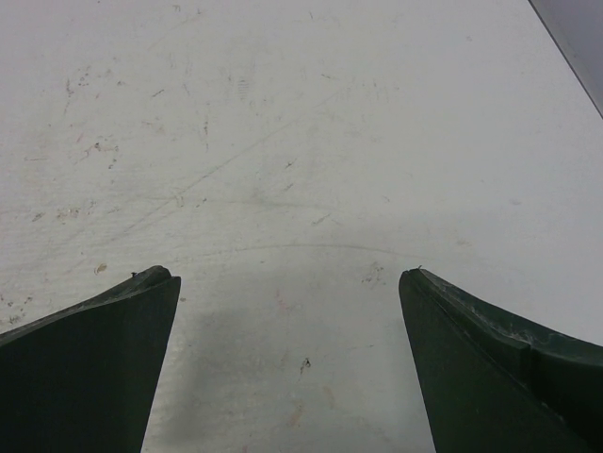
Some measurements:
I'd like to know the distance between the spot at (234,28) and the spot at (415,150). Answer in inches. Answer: Looks like 6in.
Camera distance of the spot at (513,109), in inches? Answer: 11in.
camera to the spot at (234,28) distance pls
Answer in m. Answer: 0.28m or so.
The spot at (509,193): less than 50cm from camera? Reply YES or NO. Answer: YES
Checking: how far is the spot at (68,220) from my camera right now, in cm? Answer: Somewhere near 20cm.
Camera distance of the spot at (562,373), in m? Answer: Approximately 0.06m.
